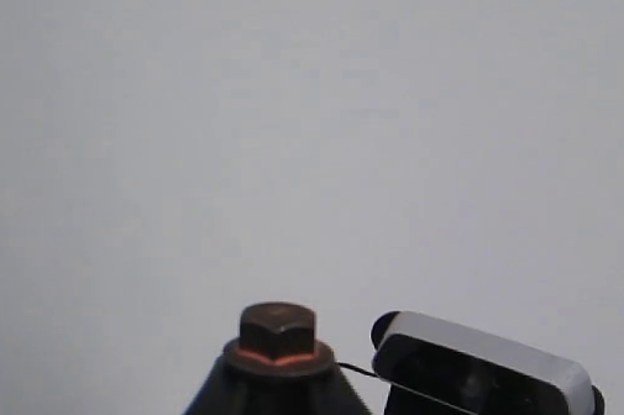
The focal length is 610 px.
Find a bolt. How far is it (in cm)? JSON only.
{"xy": [276, 330], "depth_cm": 10.3}
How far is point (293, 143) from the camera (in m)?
0.696
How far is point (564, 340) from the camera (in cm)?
63.5
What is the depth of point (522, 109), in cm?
61.3
